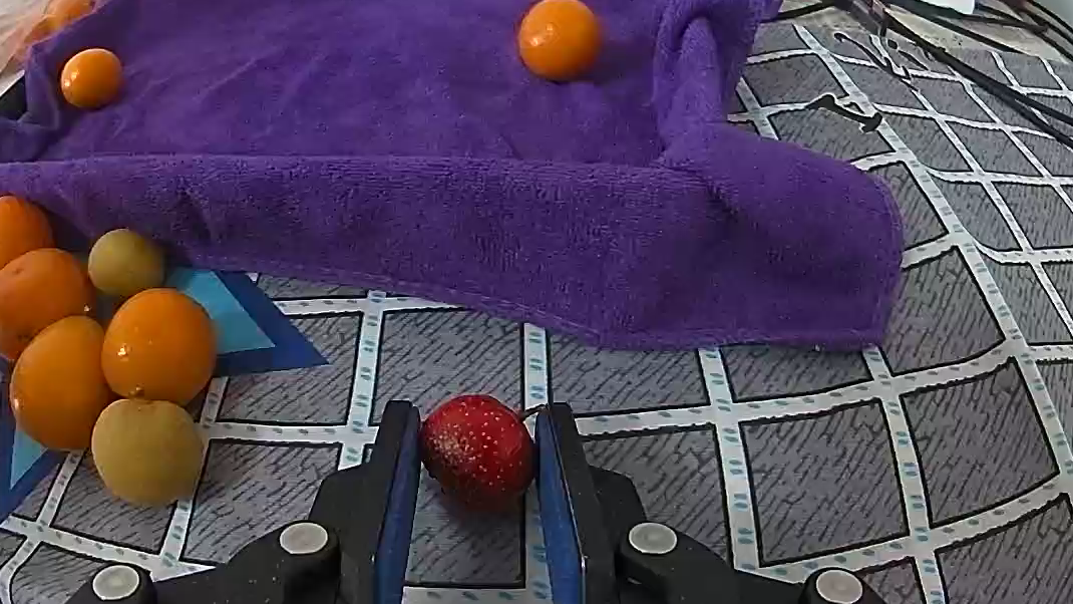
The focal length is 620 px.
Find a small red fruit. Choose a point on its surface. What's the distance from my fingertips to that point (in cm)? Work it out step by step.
Where the fingertips would meet: pixel (481, 435), depth: about 12.9 cm
Small red fruit: pixel (475, 451), depth: about 10.8 cm
Forward = object depth - fingertip depth = 10.8 - 12.9 = -2.1 cm
Right of the fingertips: about -0.1 cm
Down from the fingertips: about -0.3 cm
Straight-line distance = sqrt(forward^2 + right^2 + down^2) = sqrt((-2.1)^2 + (-0.1)^2 + (-0.3)^2) = 2.1 cm
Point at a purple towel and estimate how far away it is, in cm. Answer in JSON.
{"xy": [424, 141], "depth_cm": 20.3}
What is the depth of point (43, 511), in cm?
12.6
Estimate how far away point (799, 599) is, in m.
0.064
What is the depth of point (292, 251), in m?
0.167
